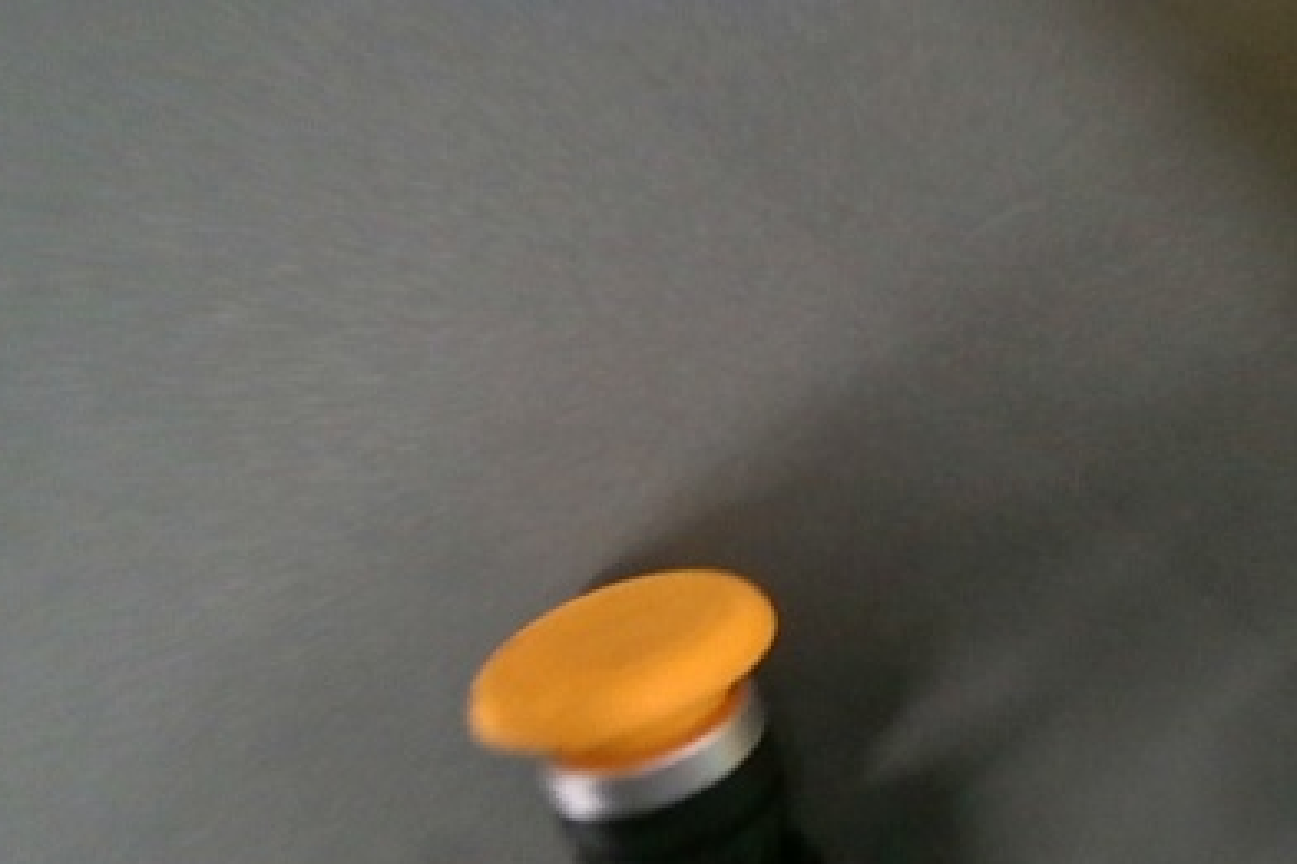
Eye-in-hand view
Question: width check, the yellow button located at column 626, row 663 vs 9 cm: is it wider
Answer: no

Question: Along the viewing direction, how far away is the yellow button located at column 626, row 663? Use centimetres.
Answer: 15.1

